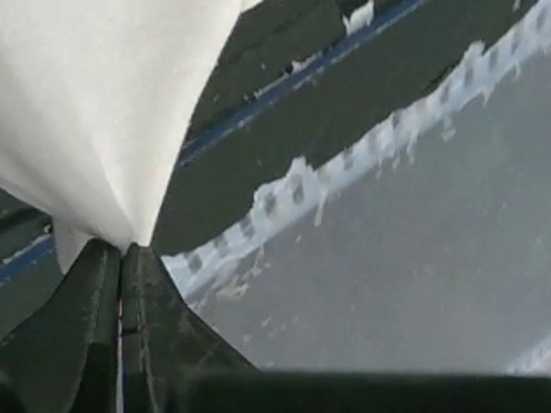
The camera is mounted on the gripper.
Please compute the straight-line distance between point 334,26 and point 73,172. Measure in mm. -> 111
Point 324,23 and point 136,61: which one is nearer to the camera? -> point 136,61
Taking 550 mm as the threshold, is point 334,26 beyond it from the camera? -> Nope
Point 73,172 further away than point 226,176? -> Nope
